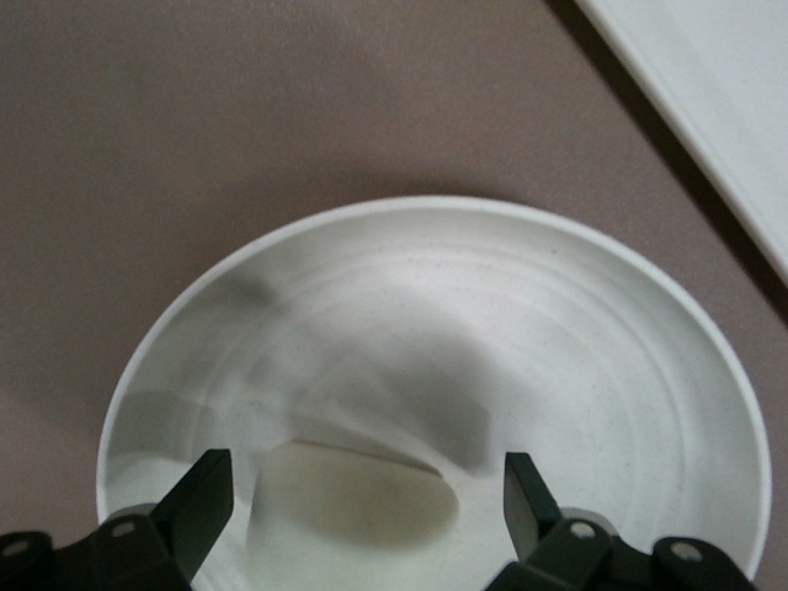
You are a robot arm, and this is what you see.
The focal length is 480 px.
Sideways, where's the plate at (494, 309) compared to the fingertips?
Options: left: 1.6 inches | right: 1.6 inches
right: 1.6 inches
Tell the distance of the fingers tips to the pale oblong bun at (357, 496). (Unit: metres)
0.006 metres.
